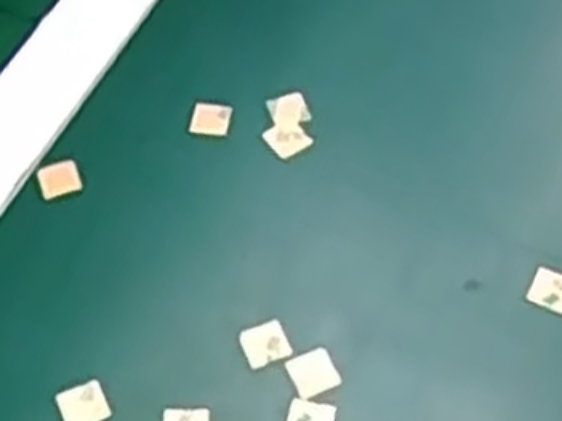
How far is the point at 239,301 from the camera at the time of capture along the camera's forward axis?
0.44 meters

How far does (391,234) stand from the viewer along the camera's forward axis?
1.494ft

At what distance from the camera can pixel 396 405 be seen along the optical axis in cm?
41.0

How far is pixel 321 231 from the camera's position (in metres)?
0.46

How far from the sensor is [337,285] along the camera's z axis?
0.44 metres

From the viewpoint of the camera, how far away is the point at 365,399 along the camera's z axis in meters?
0.41

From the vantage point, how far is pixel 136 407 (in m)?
0.42

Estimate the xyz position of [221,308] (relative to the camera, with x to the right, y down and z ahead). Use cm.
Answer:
(-2.2, 3.6, 43.8)

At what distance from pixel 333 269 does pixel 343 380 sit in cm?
4.6

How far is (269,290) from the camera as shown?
43.8 cm

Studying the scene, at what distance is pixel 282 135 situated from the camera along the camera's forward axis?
480mm

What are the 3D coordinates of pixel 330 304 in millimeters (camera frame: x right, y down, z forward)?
(18, 34, 435)

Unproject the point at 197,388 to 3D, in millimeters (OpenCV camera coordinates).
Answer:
(-29, 62, 420)
